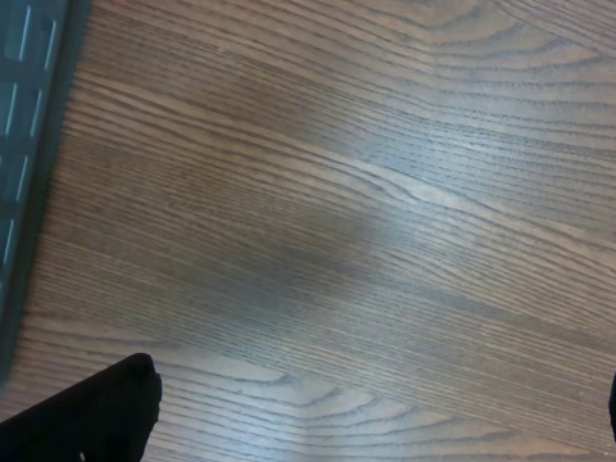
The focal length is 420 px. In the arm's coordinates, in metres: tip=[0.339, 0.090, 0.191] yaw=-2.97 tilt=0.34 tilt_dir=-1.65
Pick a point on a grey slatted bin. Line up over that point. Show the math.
Grey slatted bin: pixel (17, 36)
Where the gripper would land: (339, 245)
Gap right in the picture ≈ -0.150 m
Gap up in the picture ≈ 0.109 m
Picture right, in the arm's axes = (cos(yaw), sin(yaw)) = (cos(-2.97), sin(-2.97)) = (-0.985, -0.171)
Picture up, in the arm's axes = (-sin(yaw), cos(yaw)) = (0.171, -0.985)
Move = gap right · picture right + gap up · picture up = -0.150 · (-0.985, -0.171) + 0.109 · (0.171, -0.985) = (0.166, -0.082) m
Goal = tip + move = (0.339, 0.090) + (0.166, -0.082) = (0.505, 0.008) m
Distance to move = √(0.166² + (-0.082)²) = 0.185 m
Lined up before the move (within 0.02 m)? 0.185 ≥ 0.02, so no
